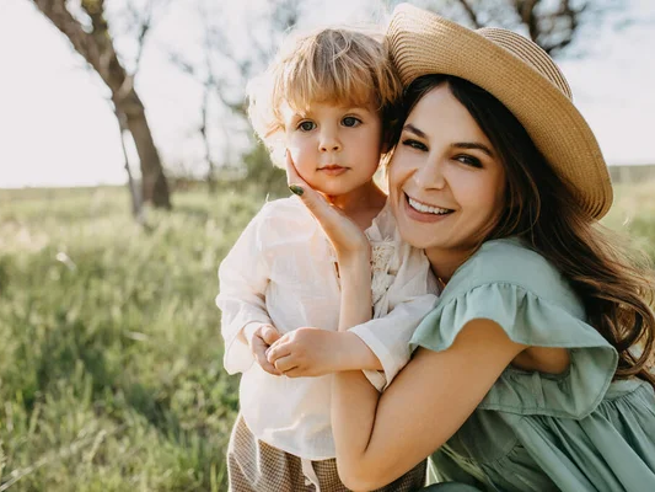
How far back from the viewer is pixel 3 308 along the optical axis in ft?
14.9

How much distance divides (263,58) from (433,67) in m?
15.8

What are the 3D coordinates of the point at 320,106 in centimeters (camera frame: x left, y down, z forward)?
(2, -41, 199)

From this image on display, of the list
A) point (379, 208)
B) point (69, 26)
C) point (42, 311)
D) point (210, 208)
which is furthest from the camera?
point (210, 208)

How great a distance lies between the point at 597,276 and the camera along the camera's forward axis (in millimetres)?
1931

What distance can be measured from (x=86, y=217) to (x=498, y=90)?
31.2ft

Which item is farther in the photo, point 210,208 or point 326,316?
point 210,208

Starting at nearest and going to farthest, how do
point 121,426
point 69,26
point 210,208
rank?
point 121,426, point 69,26, point 210,208

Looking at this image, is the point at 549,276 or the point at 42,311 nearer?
the point at 549,276

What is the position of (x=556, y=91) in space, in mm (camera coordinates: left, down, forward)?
(-603, -407, 1754)

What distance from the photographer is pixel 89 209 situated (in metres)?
11.6

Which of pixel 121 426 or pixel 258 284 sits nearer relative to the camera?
pixel 258 284

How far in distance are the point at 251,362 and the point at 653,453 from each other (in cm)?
118

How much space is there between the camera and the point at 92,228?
24.3 feet

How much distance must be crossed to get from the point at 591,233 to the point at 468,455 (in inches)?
30.3

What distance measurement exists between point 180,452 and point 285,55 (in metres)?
1.67

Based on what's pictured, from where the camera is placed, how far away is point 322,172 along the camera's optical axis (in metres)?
2.02

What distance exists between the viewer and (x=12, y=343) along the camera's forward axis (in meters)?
3.87

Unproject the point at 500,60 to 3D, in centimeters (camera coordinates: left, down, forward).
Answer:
(-45, -48, 174)

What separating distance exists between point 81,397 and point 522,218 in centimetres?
254

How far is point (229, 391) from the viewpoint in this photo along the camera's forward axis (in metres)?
3.57

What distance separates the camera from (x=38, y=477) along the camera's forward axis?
2.71 meters

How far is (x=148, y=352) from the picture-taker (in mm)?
4022
